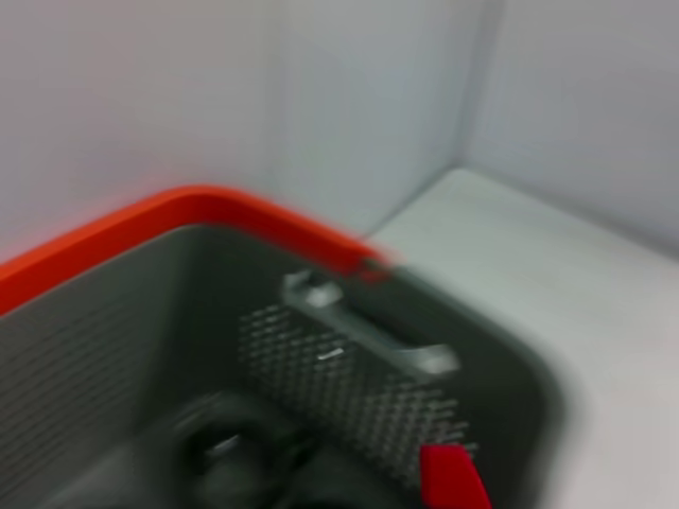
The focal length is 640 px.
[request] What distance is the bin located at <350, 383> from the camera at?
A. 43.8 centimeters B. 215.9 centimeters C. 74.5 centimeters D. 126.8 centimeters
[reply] A.
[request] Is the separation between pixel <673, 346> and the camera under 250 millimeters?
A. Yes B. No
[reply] B.
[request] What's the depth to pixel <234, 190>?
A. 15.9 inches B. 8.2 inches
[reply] A.
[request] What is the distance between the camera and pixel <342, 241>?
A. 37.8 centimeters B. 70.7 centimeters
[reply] A.
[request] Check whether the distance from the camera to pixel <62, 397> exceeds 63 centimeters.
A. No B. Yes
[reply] A.
